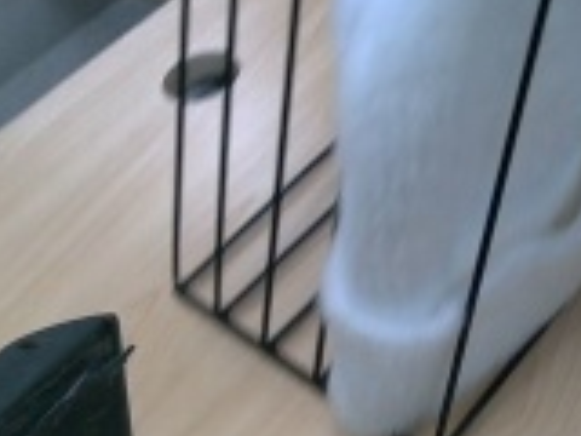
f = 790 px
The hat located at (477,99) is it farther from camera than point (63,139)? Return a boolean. false
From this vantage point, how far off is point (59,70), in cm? 167.3 centimeters.
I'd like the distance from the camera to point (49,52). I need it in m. Point (49,52) sits about 1.722 meters away.
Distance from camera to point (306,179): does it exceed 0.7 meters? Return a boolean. false
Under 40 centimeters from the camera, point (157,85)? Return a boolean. false
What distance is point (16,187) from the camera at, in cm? About 47.7 centimeters from the camera.
